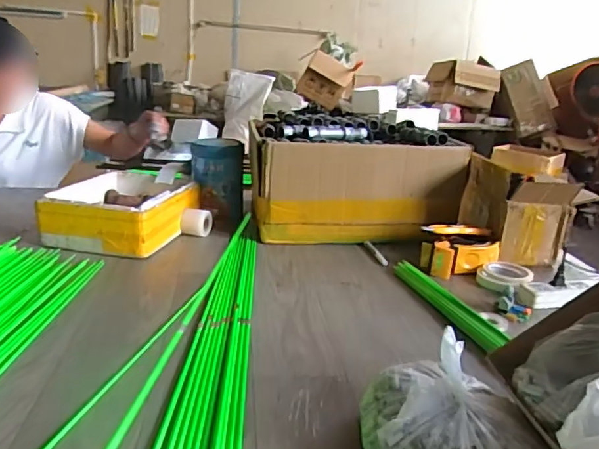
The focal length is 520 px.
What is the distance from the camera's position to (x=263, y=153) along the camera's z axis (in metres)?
1.059

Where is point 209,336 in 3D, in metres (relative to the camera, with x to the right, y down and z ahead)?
(-0.128, 0.161, 0.751)

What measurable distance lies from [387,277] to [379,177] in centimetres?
23.1

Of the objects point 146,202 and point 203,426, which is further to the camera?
point 146,202

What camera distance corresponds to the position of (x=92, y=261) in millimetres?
994

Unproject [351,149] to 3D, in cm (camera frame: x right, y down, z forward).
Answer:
(10.8, -15.6, 107.3)

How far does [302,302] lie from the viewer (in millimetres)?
880

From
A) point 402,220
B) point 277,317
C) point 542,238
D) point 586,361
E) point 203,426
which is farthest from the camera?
point 402,220

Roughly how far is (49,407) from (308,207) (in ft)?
2.101

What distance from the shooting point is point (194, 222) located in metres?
1.135

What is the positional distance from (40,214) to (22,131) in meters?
0.676

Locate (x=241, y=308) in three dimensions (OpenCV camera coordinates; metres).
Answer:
(-0.093, 0.134, 0.837)

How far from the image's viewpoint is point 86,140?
5.480ft

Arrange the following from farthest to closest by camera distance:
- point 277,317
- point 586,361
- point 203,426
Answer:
point 277,317 → point 203,426 → point 586,361

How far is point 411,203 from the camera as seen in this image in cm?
111.7

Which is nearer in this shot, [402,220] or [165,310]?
[165,310]

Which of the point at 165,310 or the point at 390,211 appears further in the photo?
the point at 390,211

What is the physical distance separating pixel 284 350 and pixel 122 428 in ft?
0.954

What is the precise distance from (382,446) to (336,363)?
212mm

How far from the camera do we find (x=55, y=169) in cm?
165.8

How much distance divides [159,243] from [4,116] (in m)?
0.808

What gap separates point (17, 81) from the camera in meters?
1.498

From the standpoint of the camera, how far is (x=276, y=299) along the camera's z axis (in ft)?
2.897
